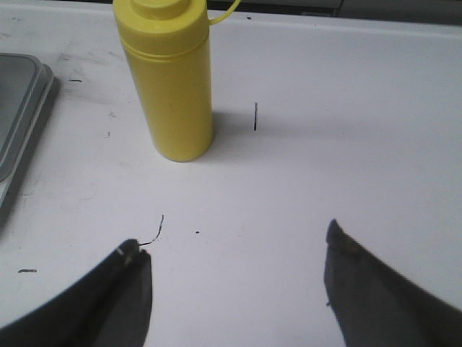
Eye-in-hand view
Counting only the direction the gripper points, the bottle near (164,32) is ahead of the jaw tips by 14 cm.
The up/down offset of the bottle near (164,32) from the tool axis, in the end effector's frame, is 7 cm up.
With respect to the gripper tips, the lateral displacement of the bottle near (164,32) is 4 cm left.
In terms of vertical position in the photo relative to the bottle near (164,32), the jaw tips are further down.
